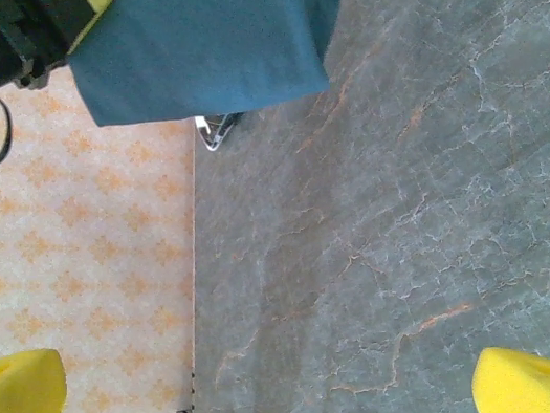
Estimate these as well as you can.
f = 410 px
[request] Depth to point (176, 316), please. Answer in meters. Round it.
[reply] 0.85 m
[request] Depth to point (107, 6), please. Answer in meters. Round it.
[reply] 0.31 m
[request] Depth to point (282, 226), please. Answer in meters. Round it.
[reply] 0.54 m
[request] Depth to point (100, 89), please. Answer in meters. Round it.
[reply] 0.34 m
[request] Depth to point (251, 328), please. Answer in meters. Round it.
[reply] 0.58 m
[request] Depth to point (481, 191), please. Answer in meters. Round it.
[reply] 0.31 m
